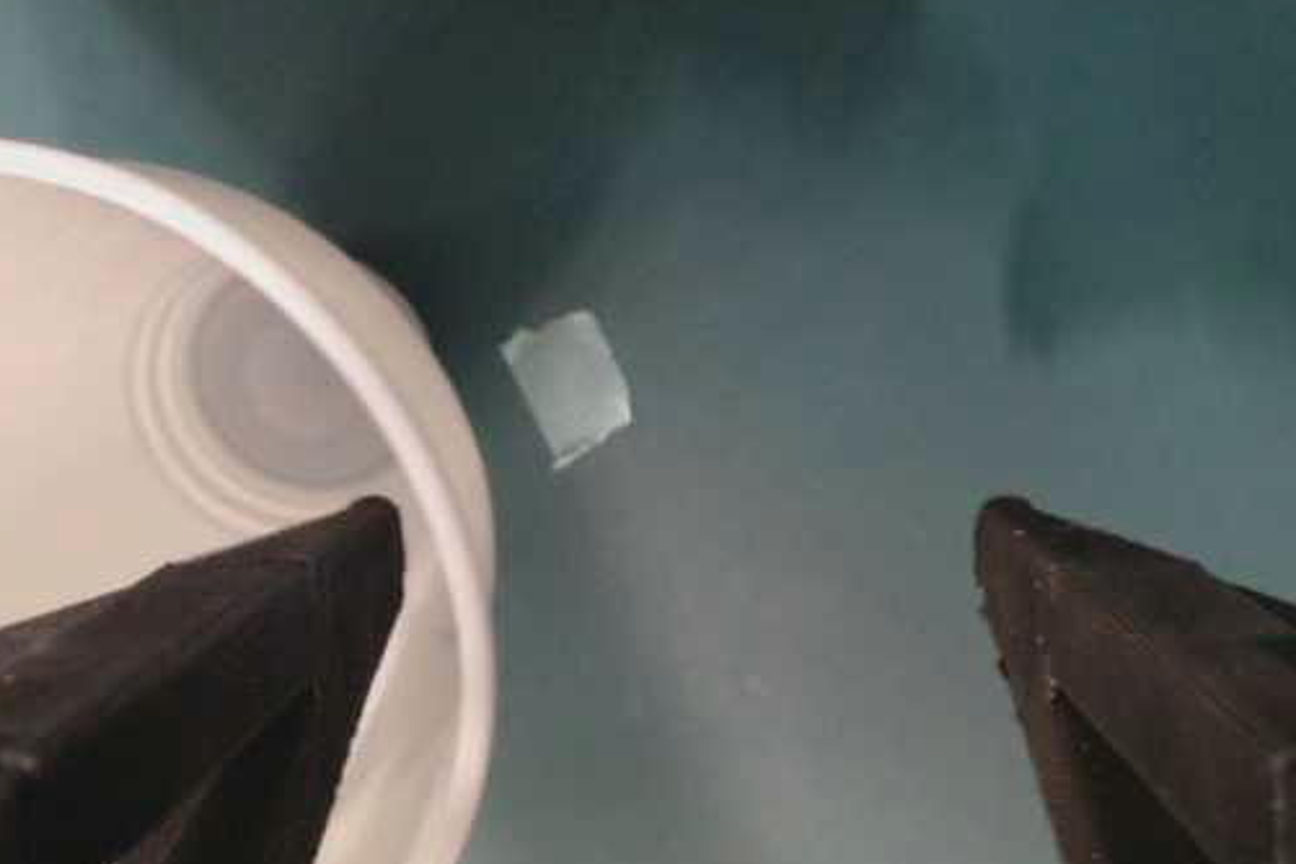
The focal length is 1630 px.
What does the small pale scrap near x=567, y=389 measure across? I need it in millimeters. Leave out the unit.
13

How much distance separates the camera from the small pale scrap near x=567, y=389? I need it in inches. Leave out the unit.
7.6

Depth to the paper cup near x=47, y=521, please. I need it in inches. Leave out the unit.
7.0

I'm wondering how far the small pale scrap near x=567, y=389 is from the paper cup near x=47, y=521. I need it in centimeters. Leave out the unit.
6.0

